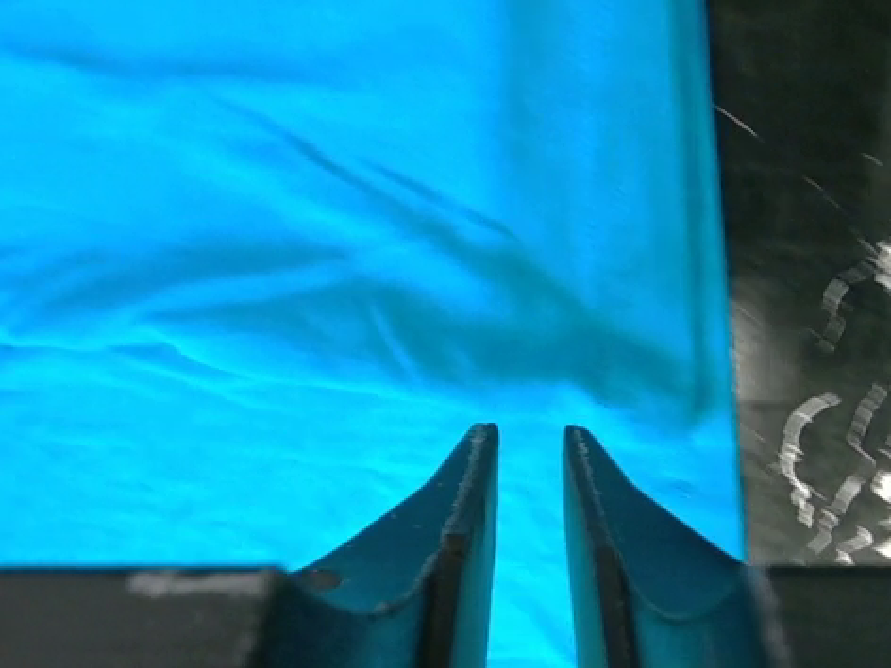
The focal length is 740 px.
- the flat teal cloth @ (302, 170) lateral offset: Left 5.6 centimetres
